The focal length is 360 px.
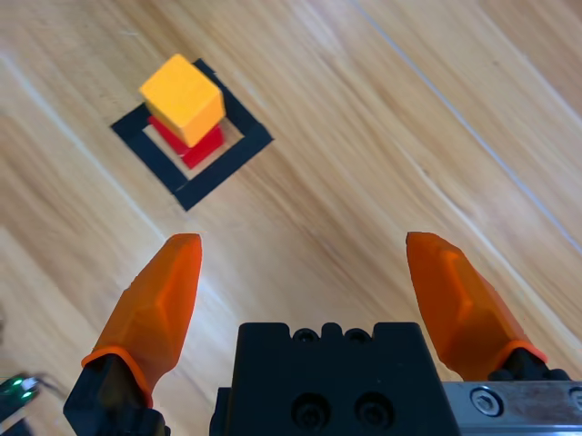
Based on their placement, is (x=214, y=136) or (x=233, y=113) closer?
(x=214, y=136)

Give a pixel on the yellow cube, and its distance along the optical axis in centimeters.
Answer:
(183, 98), 23.9 centimeters

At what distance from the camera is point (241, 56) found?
33.0 cm

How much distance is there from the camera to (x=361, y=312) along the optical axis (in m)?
0.316

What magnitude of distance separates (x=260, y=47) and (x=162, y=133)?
13.2cm

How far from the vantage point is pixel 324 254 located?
31.8 centimetres

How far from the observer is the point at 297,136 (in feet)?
1.075

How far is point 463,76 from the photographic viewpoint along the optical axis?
0.351 m

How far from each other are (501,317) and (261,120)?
0.274 metres

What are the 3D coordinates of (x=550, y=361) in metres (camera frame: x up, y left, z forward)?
(-0.126, -0.242, 0.328)

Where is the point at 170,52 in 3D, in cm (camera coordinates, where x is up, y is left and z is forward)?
(15.9, 11.0, 32.4)

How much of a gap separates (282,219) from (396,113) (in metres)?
0.151

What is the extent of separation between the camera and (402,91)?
343mm

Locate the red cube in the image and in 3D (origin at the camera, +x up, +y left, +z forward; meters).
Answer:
[202,148], at (0.063, 0.073, 0.293)

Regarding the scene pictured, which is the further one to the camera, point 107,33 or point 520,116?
point 520,116

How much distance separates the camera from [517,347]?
8.9cm

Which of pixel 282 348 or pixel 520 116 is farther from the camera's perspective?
pixel 520 116

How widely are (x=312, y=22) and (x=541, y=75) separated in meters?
0.240

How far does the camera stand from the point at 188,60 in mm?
325
